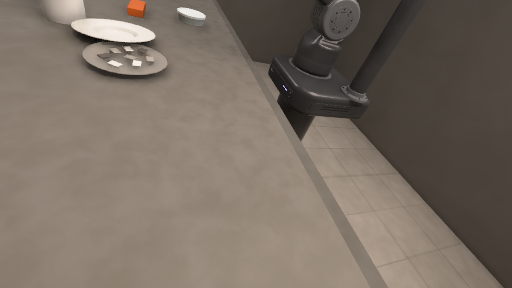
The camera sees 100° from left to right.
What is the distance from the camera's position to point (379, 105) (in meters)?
2.183

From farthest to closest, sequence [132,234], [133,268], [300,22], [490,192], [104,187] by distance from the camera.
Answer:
[300,22]
[490,192]
[104,187]
[132,234]
[133,268]

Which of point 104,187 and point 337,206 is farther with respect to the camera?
point 337,206

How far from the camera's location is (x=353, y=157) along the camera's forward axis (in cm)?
196.9

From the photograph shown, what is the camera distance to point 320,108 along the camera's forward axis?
0.656 m

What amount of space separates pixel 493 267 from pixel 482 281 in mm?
150

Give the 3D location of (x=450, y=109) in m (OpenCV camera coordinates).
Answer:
(1.461, -0.259, 1.637)

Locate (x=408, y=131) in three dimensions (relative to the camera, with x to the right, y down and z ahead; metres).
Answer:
(1.341, -0.110, 1.917)

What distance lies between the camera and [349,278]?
294 mm

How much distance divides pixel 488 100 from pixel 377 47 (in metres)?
1.482

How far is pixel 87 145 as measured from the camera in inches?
13.09

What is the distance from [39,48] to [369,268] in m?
0.770

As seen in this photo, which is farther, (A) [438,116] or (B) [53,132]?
(A) [438,116]

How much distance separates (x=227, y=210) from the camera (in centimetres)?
31.8

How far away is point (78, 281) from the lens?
8.45 inches

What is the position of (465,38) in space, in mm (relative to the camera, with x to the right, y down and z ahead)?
(1502, -756, 1563)

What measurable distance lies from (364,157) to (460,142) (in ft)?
2.175

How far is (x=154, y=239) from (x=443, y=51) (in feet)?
7.473

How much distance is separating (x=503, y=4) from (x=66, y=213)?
2.338 metres

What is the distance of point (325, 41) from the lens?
2.201ft

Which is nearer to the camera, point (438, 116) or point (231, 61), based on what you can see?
point (231, 61)

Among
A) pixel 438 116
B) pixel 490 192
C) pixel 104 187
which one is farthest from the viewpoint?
pixel 438 116

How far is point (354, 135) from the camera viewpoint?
227.9 centimetres
